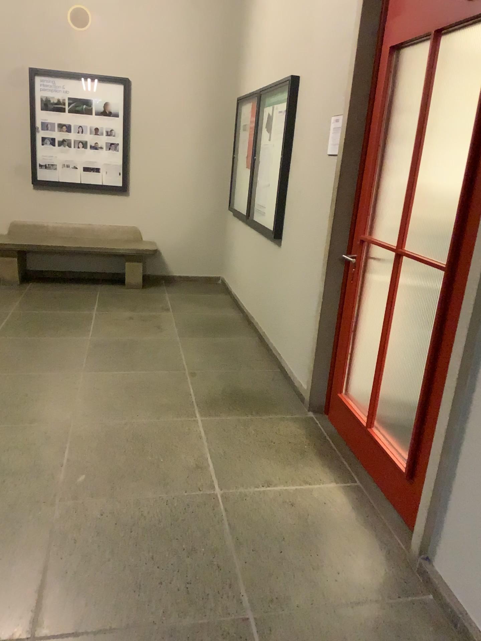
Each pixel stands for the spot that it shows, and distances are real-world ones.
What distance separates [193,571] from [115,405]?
1.35 m

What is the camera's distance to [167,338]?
425cm

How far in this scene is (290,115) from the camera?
3.78 meters

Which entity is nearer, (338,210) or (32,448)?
(32,448)

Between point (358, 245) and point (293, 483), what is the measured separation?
124cm

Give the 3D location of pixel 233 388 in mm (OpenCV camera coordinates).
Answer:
(-43, 488, 3455)

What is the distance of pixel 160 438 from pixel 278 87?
9.04 feet

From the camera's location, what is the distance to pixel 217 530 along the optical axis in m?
2.14

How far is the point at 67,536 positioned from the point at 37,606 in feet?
1.08

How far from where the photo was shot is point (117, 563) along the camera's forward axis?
6.33 feet

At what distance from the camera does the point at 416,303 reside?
2.35m

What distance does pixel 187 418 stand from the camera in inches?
119

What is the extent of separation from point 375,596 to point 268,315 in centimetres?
260

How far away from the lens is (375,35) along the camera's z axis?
2.63 m

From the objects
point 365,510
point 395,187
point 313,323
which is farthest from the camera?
point 313,323

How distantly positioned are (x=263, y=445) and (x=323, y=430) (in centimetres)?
41

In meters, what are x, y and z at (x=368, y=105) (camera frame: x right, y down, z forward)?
(0.65, -1.06, 2.68)

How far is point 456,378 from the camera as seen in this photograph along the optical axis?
1.79 meters

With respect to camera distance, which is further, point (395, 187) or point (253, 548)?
point (395, 187)

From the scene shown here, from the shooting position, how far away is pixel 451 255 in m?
1.95

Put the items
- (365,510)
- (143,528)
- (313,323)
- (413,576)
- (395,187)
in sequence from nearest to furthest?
(413,576) → (143,528) → (365,510) → (395,187) → (313,323)

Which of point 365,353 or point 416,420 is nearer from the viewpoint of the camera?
point 416,420

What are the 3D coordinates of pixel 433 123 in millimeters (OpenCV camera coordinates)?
(804, -792, 2193)
